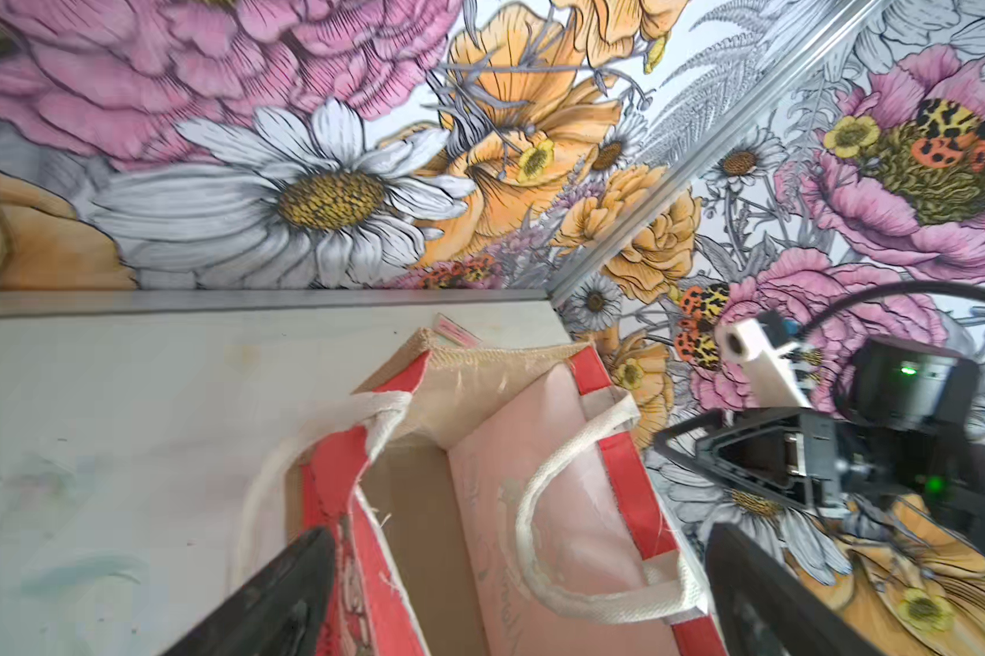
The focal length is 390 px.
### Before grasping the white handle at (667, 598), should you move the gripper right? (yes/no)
yes

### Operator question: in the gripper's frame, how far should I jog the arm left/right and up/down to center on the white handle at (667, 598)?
right by 0.09 meters, down by 0.17 meters

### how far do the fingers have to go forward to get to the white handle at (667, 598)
0.09 meters

